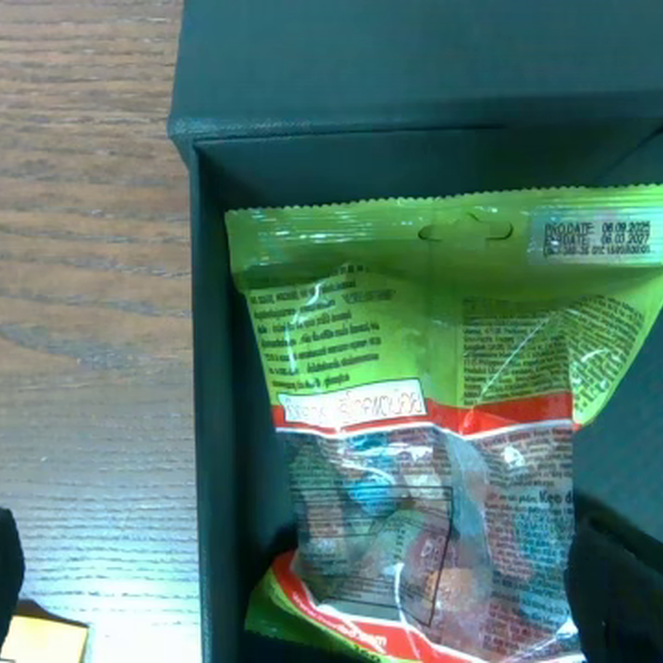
Prompt: how much distance between gripper fingers and the green packet at <453, 312>
In cm, please. Spell it out.
Response: ten centimetres

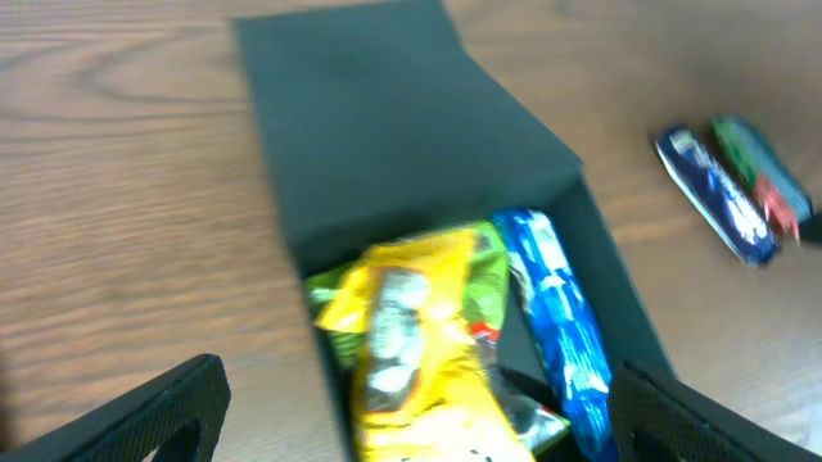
Prompt: how much distance between gripper fingers and the green packet at <483, 299>
In cm, please. Spell it out.
Response: nineteen centimetres

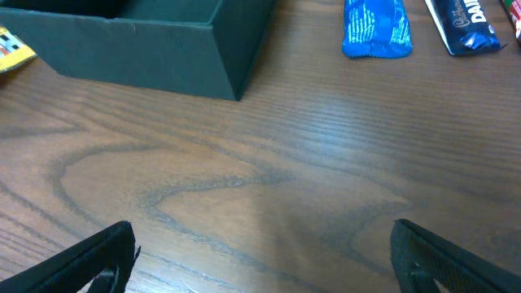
Prompt: how much distance between gripper fingers and the yellow packet at <17, 53>
In cm, please. Spell it out.
Response: thirty-six centimetres

